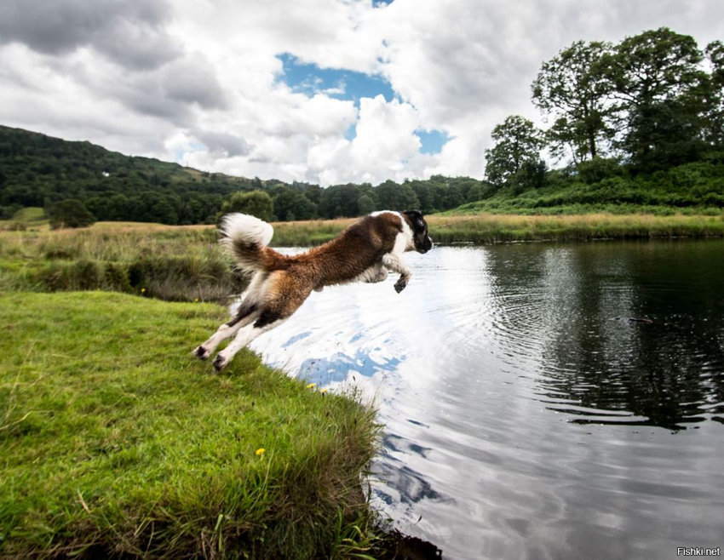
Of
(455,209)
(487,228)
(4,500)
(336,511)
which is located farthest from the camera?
(455,209)

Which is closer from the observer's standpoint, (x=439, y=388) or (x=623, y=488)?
(x=623, y=488)

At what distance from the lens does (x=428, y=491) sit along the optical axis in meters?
4.05

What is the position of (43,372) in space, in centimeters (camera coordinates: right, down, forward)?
(-378, 110, 477)

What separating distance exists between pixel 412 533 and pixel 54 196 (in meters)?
95.4

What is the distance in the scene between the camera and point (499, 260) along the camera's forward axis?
23.0m

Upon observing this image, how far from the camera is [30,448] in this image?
337cm

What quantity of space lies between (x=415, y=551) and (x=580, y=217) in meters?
38.1

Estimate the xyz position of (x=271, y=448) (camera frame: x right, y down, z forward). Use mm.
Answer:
(-775, 1437, 3438)

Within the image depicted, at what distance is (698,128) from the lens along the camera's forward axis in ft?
151

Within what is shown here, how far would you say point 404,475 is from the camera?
427 centimetres

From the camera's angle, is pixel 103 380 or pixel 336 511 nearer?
pixel 336 511

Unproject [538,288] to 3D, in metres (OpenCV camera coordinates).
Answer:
(6.26, 0.32, 14.24)

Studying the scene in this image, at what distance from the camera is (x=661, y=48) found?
47969 millimetres

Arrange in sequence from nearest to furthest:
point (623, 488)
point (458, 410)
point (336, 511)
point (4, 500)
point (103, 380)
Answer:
1. point (4, 500)
2. point (336, 511)
3. point (623, 488)
4. point (103, 380)
5. point (458, 410)

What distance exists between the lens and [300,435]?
360 cm

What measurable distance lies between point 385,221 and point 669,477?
437cm

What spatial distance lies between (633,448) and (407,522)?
9.78 ft

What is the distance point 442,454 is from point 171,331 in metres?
5.07

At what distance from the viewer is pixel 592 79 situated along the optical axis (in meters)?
52.5

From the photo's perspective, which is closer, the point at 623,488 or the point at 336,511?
the point at 336,511

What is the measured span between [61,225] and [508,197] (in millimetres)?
55827

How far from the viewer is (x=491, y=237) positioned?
3444cm
